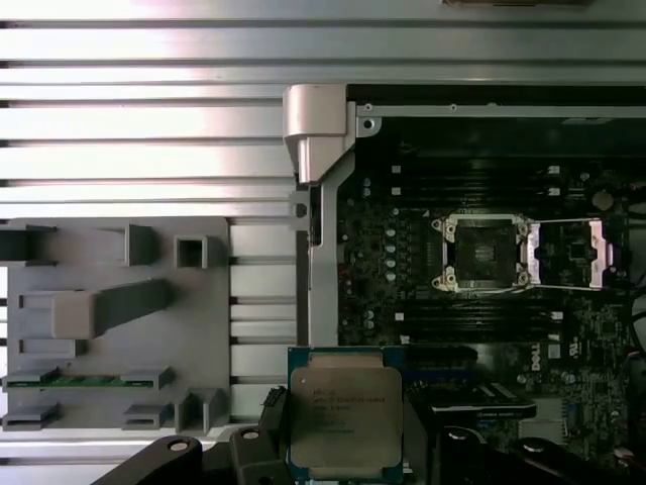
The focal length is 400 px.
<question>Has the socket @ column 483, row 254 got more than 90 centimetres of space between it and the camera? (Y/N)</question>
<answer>N</answer>
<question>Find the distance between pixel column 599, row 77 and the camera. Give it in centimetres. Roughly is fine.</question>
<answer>about 40 centimetres</answer>
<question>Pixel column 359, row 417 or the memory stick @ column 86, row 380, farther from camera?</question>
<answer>the memory stick @ column 86, row 380</answer>
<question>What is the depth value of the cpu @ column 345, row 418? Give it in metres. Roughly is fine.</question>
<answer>about 0.15 metres</answer>
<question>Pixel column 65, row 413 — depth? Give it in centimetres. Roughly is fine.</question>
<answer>about 39 centimetres</answer>
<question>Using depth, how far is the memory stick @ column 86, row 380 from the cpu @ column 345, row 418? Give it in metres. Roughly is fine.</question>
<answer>about 0.33 metres</answer>
